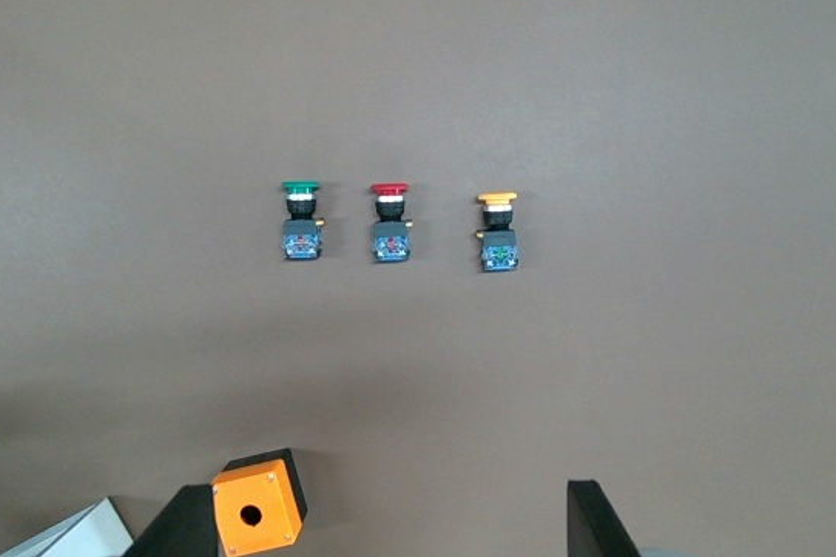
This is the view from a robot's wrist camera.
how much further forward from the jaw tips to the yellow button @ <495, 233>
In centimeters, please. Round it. About 44 centimeters, forward only.
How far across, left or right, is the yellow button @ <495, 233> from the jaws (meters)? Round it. About 0.08 meters right, I think.
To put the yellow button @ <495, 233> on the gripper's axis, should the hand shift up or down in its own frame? Shift up.
